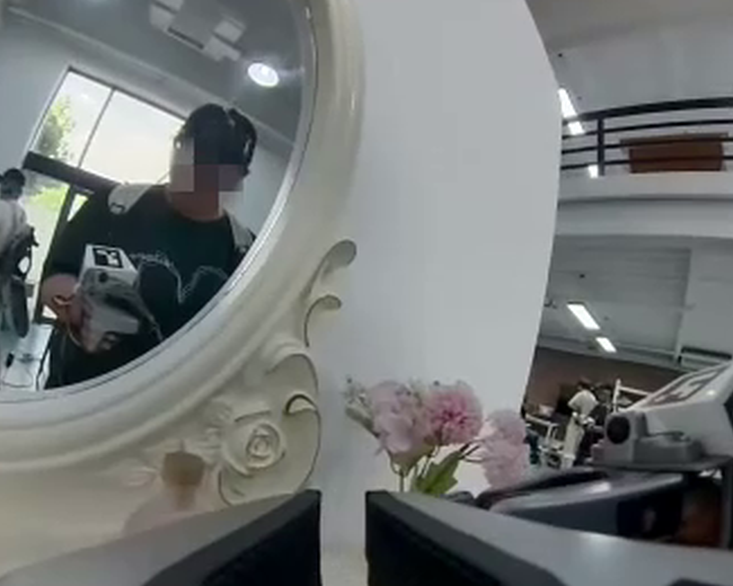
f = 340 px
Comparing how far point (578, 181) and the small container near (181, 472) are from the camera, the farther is point (578, 181).
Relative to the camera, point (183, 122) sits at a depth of 11 inches.
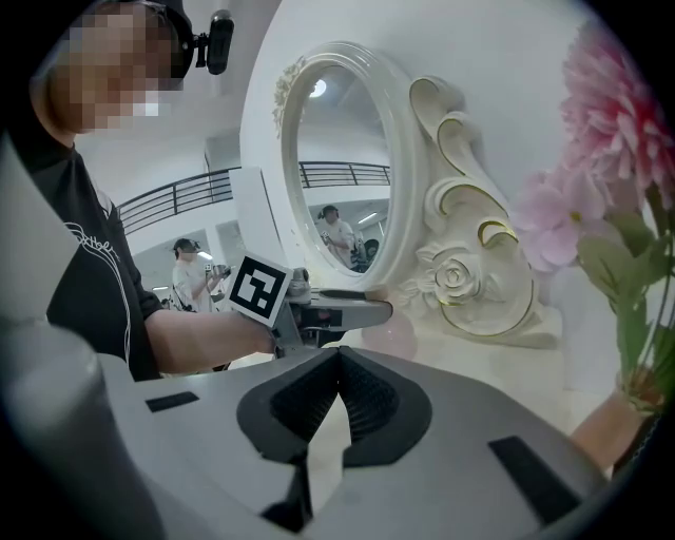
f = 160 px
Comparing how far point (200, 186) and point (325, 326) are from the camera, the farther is point (200, 186).
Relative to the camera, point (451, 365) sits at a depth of 7 inches.
